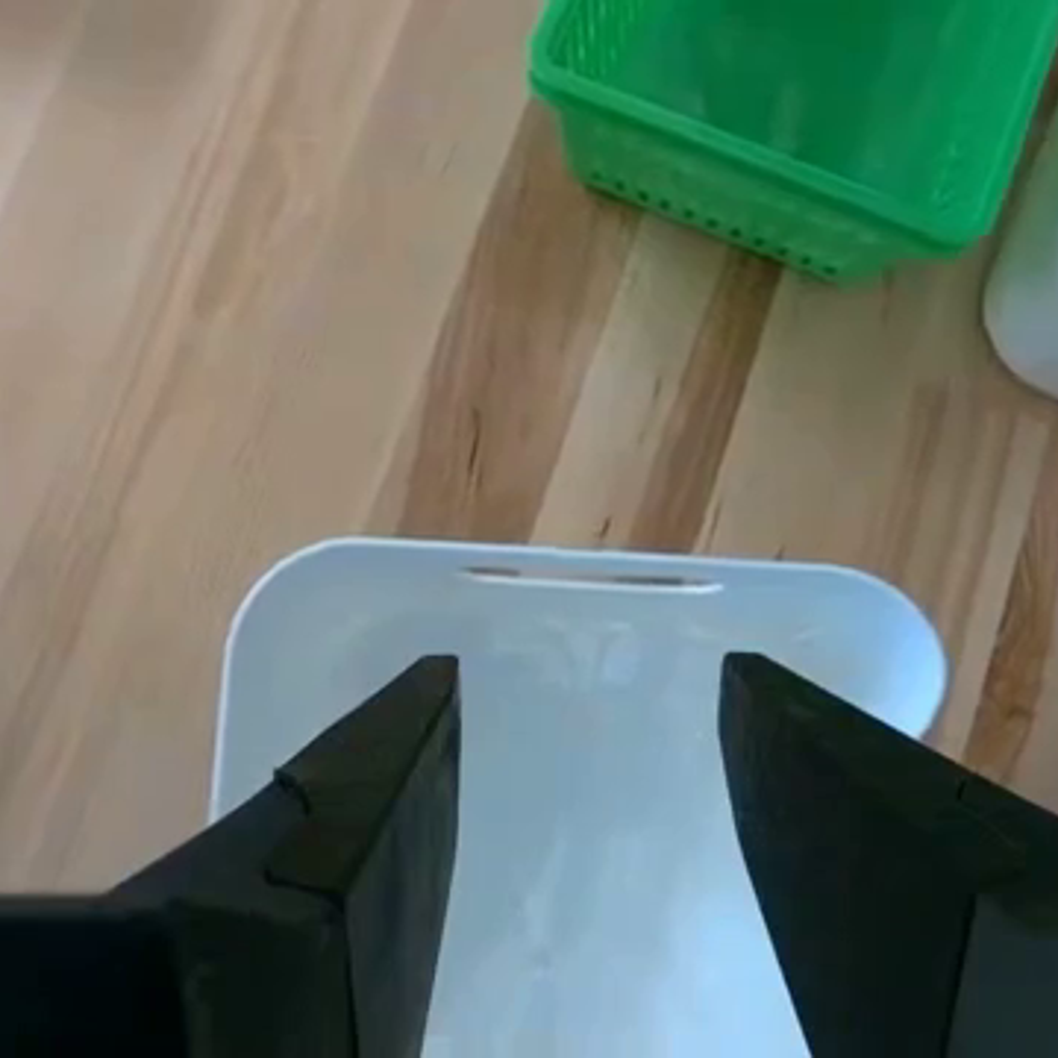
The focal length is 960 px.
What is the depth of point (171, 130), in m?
0.282
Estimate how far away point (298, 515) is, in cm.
26.8
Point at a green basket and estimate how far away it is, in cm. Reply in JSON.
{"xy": [806, 121], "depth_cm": 28.5}
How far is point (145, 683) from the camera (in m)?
0.261
